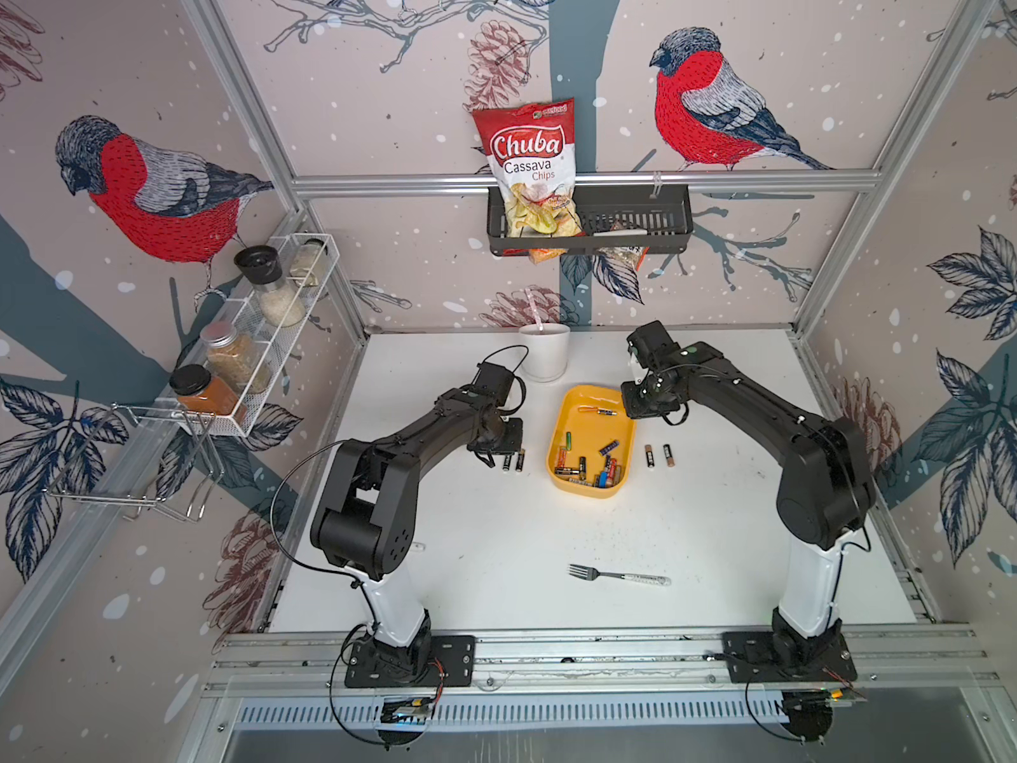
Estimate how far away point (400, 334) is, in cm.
126.0
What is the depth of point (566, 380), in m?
1.131
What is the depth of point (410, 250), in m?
1.099
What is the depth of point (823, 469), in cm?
50.3
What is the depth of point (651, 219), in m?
0.964
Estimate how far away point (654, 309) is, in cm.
124.8
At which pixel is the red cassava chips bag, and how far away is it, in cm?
(538, 180), 86.0 cm
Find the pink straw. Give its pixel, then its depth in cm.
(536, 315), 110.0 cm
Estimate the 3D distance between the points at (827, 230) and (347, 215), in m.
1.110
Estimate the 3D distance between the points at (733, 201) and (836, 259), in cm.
29.3
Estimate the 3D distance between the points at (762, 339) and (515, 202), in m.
0.739
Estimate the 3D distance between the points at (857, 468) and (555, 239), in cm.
61.7
